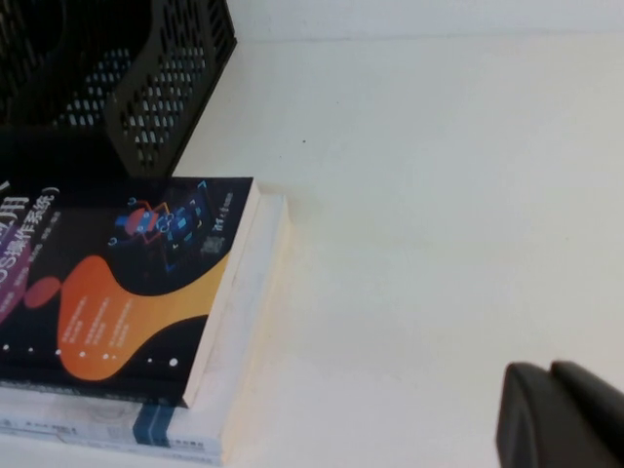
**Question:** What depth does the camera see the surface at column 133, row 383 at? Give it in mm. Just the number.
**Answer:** 338

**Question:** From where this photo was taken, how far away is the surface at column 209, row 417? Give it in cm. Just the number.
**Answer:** 33.1

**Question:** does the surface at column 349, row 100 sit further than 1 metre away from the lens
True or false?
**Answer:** false

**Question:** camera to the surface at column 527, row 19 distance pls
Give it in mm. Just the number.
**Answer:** 557

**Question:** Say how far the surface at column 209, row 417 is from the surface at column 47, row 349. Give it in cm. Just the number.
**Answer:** 11.0

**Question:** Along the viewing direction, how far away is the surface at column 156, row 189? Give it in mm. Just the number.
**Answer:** 434

